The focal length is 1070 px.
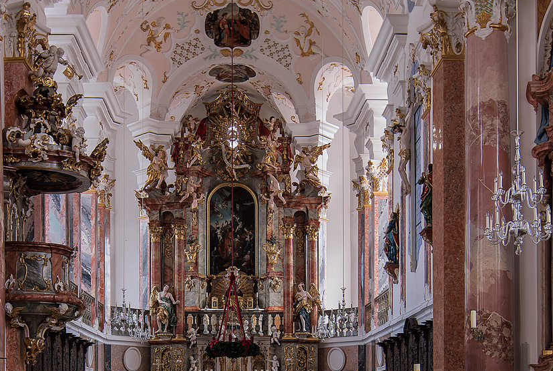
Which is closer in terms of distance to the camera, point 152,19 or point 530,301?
point 530,301

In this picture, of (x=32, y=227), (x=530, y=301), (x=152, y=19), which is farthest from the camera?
(x=152, y=19)

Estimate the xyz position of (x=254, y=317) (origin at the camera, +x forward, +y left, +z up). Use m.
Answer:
(25.90, 0.54, -3.18)

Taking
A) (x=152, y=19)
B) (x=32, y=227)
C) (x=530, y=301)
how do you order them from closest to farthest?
(x=530, y=301), (x=32, y=227), (x=152, y=19)

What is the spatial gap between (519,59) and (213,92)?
15675 mm

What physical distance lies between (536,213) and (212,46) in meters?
17.0

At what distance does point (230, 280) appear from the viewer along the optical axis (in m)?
21.7

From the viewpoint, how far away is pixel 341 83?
26820mm

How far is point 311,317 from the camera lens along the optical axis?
84.8 feet

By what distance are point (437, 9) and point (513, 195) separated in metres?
4.46

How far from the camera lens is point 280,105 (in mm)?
27676

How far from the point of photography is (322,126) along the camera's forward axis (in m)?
27.1

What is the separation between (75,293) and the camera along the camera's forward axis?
48.3ft

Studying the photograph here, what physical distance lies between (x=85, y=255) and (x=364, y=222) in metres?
6.39

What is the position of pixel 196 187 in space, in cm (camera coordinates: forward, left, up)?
(2656, 200, -4)

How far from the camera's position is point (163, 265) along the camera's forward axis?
2671cm

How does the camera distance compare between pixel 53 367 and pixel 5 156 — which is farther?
pixel 53 367

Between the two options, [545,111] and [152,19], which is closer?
[545,111]

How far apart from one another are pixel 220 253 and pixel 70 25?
10079 millimetres

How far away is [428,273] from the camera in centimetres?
1628

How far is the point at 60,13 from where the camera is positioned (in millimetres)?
17891

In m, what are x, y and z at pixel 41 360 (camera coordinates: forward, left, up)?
(16.89, 3.72, -2.78)

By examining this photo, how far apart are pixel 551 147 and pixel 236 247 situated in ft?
49.1
